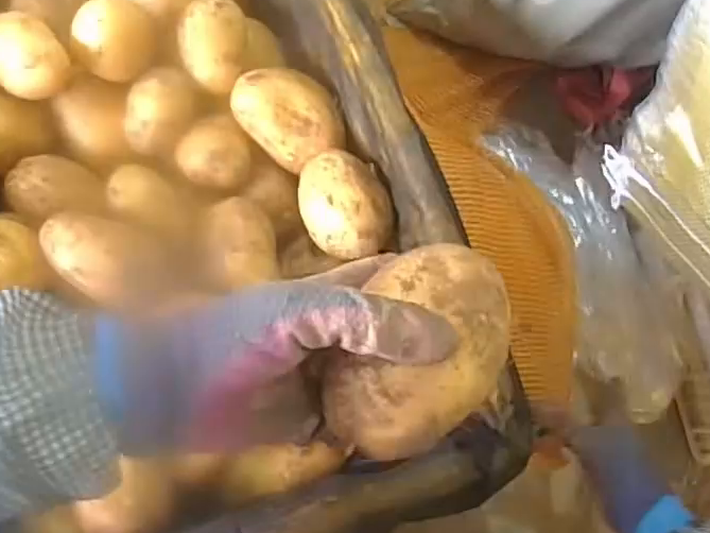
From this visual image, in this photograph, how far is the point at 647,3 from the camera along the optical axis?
0.536 metres

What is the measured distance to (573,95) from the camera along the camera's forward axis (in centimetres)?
79.3

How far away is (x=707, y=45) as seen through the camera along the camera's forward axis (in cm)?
38.7

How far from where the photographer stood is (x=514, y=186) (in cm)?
65.7

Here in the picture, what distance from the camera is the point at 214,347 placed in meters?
0.229

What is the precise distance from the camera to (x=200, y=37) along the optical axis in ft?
1.553
